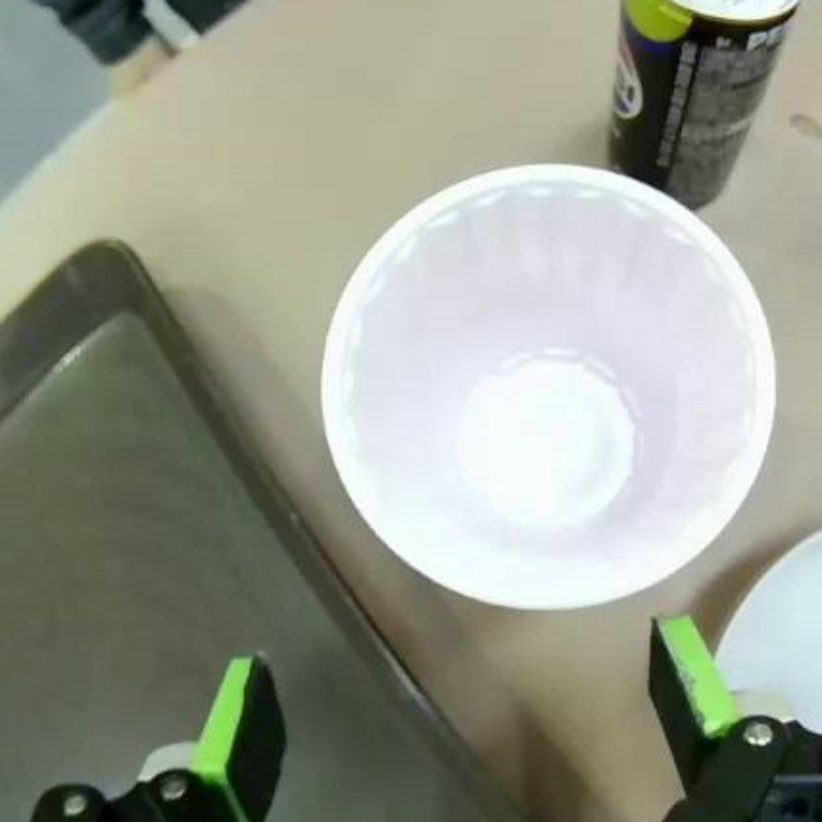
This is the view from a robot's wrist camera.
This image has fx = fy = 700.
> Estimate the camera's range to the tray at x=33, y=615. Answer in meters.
0.258 meters
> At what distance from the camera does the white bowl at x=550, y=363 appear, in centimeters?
23.6 centimeters
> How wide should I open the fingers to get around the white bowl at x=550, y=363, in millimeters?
96 millimeters
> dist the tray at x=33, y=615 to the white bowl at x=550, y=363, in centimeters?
23.9 centimeters
